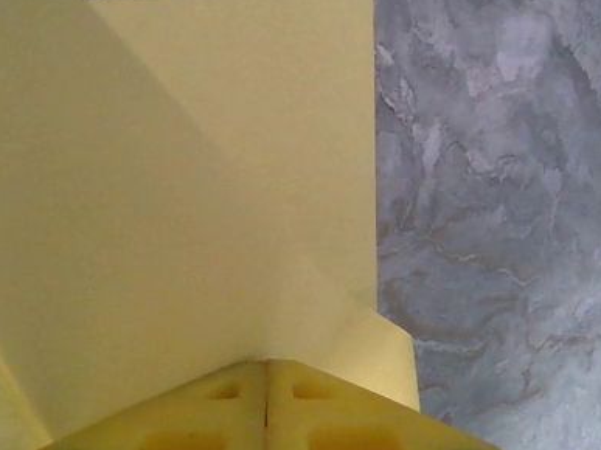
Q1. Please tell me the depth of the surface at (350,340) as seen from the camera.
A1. 0.112 meters

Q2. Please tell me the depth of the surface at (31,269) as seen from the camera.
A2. 0.065 meters

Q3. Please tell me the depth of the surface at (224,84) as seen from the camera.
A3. 0.076 meters

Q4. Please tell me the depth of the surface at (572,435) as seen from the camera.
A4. 0.228 meters

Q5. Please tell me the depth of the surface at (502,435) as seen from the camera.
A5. 0.179 meters

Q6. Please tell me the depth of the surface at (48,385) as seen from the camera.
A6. 0.071 meters

